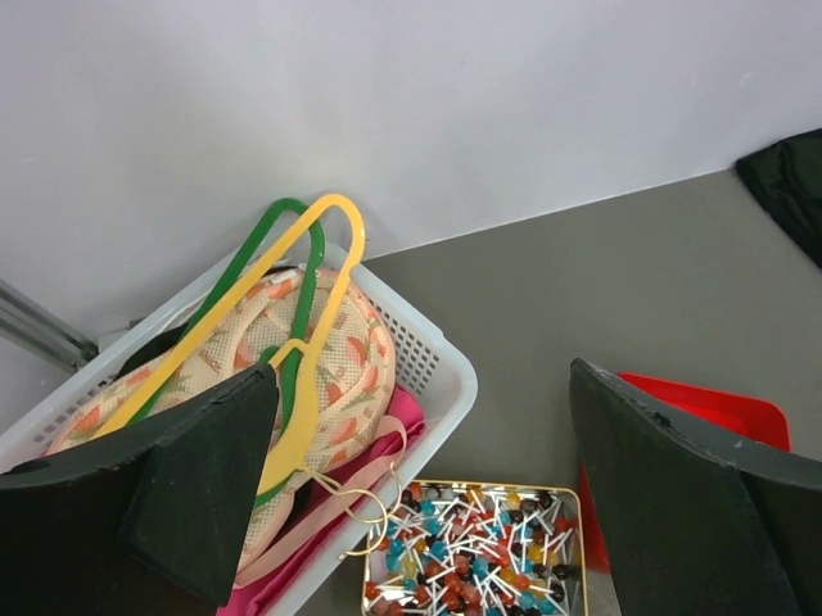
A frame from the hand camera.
end effector tip to the white plastic basket near [432, 368] distance	0.328 meters
